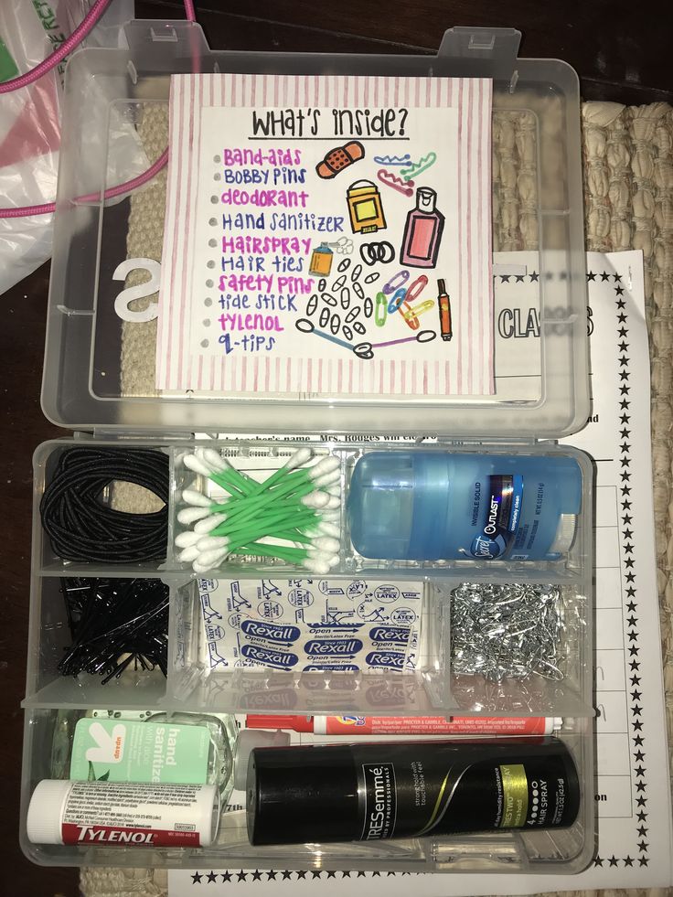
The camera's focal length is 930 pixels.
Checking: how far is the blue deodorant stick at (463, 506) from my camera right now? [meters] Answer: ~0.385m
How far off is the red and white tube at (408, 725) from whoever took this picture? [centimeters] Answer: ~41.6cm
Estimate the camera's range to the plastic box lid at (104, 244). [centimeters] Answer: ~41.5cm
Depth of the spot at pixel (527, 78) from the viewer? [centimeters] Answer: ~42.1cm
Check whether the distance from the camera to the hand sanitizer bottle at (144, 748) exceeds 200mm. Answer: Yes
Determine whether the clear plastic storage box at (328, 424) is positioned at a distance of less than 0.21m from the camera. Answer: No
